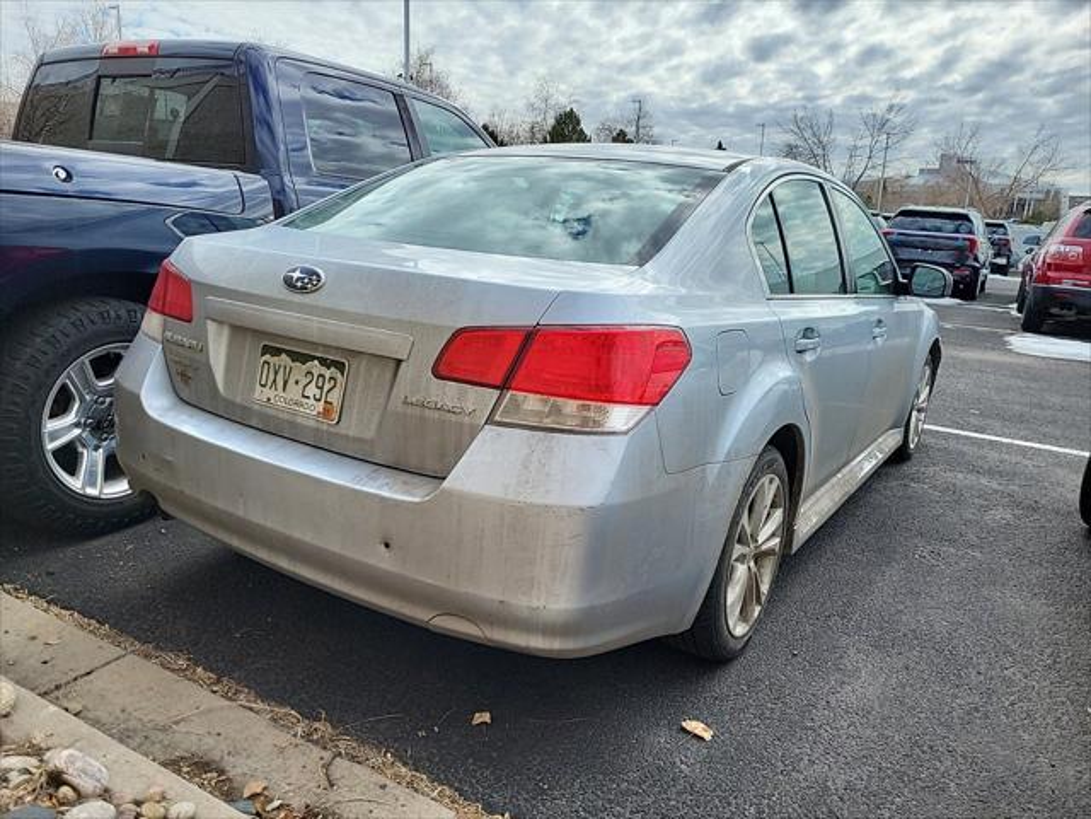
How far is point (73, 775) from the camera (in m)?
1.866
